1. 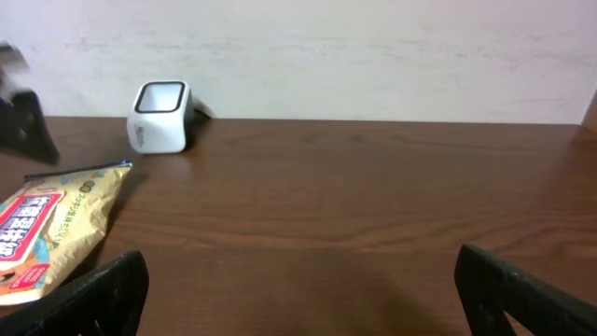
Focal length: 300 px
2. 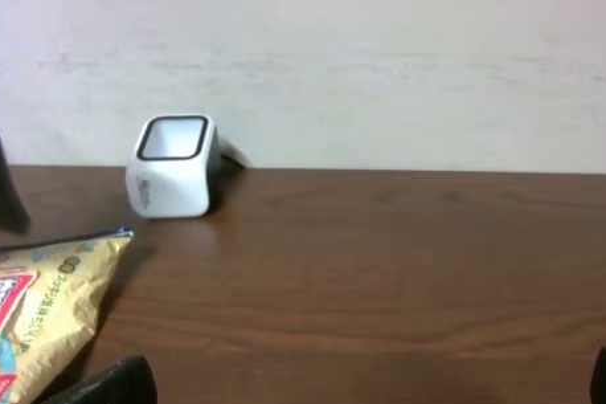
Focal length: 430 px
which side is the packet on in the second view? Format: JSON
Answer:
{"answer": "left"}
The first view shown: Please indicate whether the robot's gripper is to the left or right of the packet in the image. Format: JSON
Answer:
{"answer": "right"}
